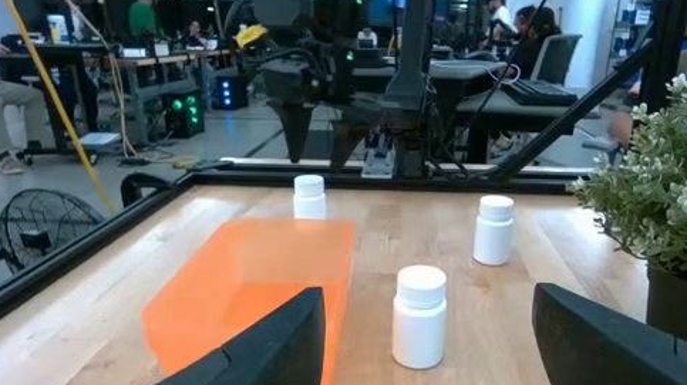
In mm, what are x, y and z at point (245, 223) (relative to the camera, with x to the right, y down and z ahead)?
(-93, 31, 450)

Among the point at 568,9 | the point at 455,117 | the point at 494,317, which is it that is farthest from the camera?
the point at 568,9

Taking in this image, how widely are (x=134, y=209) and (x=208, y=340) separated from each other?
0.41 metres

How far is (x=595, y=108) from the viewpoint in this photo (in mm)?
692

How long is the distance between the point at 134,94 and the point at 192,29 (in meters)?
0.94

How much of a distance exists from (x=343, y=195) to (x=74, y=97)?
13.082ft

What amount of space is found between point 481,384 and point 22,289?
0.43 m

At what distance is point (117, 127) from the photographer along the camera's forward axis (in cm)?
433.9

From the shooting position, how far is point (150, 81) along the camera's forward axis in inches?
174.37

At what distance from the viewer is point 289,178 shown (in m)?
0.77

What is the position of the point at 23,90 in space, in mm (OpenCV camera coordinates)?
(-2360, -751, 3656)

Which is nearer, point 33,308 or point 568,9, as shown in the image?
point 33,308

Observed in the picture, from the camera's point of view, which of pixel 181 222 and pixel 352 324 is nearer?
pixel 352 324

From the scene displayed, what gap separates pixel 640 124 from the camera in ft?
1.08

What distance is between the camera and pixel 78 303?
446mm

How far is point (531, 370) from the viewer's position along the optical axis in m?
0.33

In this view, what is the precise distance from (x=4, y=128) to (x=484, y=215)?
4116mm

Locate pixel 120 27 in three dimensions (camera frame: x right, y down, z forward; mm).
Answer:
(-1861, -1378, 4107)

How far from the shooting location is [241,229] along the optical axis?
44.9cm

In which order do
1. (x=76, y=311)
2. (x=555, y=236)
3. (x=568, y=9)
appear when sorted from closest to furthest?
1. (x=76, y=311)
2. (x=555, y=236)
3. (x=568, y=9)

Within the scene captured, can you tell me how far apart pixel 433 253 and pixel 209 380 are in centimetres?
47.7

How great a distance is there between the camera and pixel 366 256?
0.52 meters

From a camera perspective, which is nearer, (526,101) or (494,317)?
(494,317)
